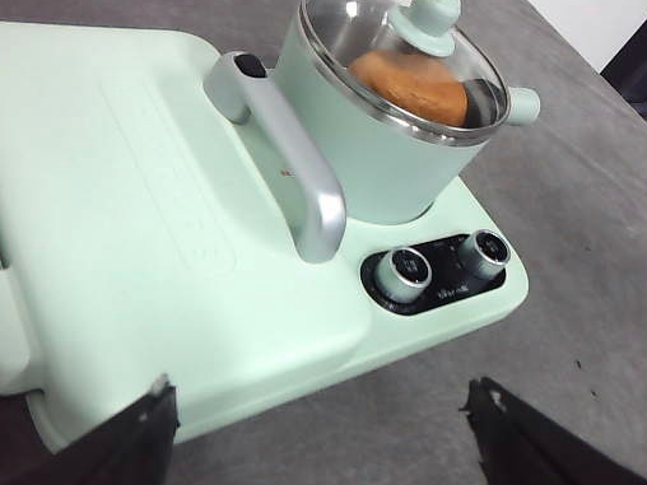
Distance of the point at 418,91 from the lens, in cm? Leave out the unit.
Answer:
38.6
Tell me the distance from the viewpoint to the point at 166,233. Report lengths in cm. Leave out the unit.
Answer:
29.0
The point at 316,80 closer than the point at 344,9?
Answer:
Yep.
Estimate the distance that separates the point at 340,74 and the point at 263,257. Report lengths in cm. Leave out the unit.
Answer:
12.1
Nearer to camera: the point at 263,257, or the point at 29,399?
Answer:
point at 29,399
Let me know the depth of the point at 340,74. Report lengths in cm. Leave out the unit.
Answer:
34.3
